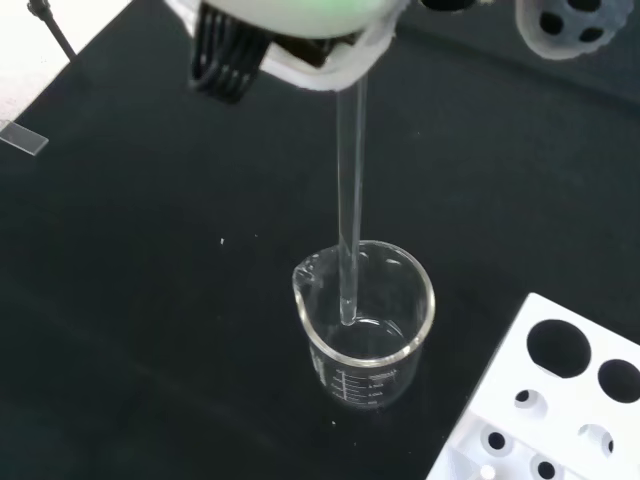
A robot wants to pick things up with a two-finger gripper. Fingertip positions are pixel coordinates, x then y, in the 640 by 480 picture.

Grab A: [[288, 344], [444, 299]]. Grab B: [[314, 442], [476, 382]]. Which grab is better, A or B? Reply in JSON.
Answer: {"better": "A", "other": "slips"}

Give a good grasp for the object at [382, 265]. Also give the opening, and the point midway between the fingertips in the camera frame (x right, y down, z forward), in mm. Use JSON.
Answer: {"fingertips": [[279, 321], [448, 316]], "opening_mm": 90, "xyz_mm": [21, 42, 326]}

